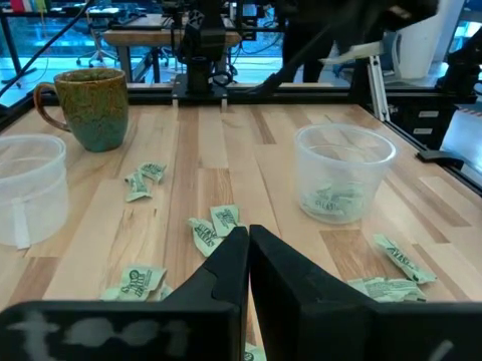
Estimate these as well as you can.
1. To start with the rightmost of the two items in the image, which should the arm pick up, the green packet at x=416, y=274 or the cup?
A: the cup B: the green packet
B
2. An arrow drawn on the photo from the cup to the green packet at x=416, y=274 points which way horizontally, right or left?
A: right B: left
A
3. If a flash went off at the camera, which object would its light reach first, the green packet at x=416, y=274 or the cup?
A: the cup B: the green packet
B
4. Adding atmospheric haze in post, where far objects fade toward gray, which of the cup or the green packet at x=416, y=274 would keep more of its original color?
A: the cup B: the green packet
B
